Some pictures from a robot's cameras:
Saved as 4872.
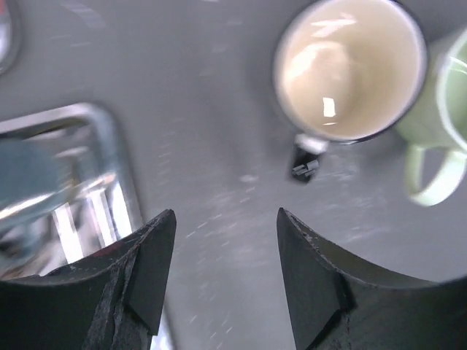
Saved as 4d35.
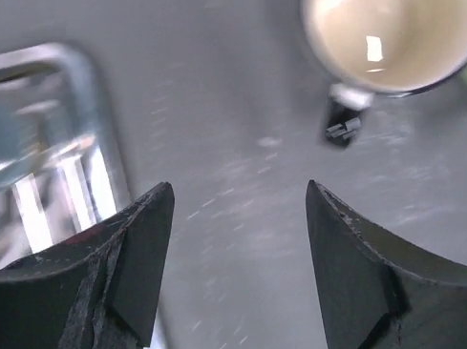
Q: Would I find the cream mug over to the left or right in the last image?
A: Right.
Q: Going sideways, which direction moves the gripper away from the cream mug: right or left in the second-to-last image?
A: Left.
